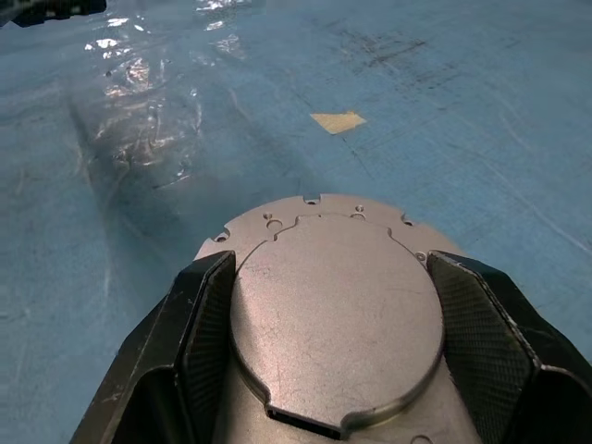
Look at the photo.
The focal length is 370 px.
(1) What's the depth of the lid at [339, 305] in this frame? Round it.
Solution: It's 9 cm away.
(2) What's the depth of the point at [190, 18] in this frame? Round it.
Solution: It's 37 cm away.
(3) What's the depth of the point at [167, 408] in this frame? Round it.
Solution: It's 6 cm away.
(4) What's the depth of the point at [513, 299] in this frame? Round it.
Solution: It's 7 cm away.
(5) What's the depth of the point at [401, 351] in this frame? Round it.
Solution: It's 8 cm away.
